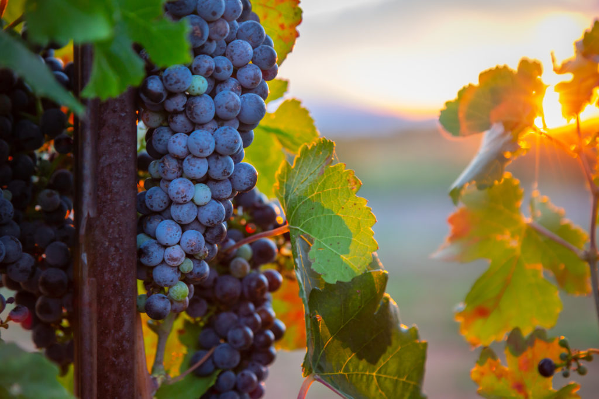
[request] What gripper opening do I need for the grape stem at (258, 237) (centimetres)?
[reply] About 0.3 centimetres
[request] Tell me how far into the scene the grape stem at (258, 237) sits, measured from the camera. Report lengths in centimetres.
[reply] About 34.7 centimetres
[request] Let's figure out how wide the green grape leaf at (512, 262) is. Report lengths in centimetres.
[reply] About 10.2 centimetres
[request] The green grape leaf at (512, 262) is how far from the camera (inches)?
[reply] About 18.2 inches
